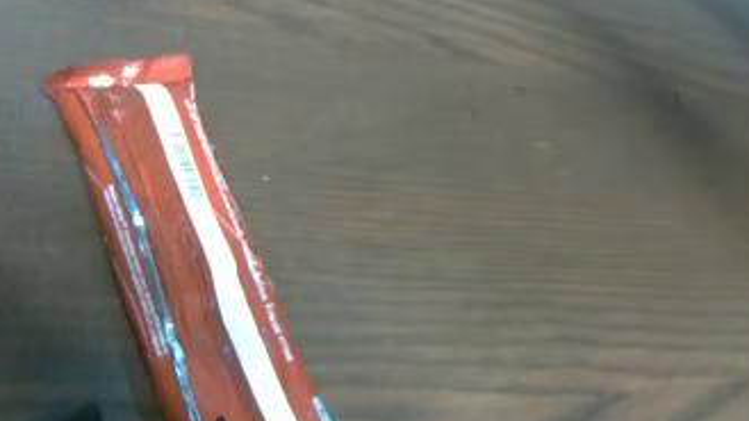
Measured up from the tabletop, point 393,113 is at 0.0 centimeters.
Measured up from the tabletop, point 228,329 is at 1.6 centimeters.
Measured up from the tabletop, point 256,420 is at 1.7 centimeters.
